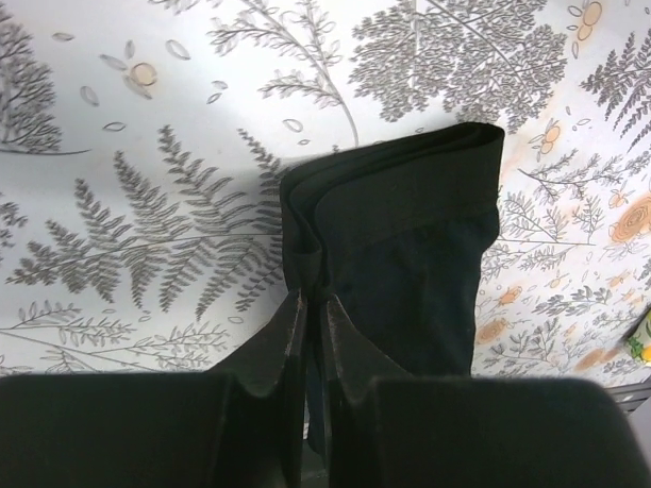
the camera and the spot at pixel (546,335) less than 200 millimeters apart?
nope
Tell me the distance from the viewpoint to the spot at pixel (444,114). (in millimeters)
Depth: 199 millimeters.
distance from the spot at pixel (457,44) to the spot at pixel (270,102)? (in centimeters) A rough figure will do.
They're about 9 centimeters apart.
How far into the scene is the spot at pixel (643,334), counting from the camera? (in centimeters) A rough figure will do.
The depth is 45 centimeters.
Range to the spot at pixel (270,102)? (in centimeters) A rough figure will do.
It's about 16 centimeters away.
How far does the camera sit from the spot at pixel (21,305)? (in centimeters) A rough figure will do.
The depth is 17 centimeters.
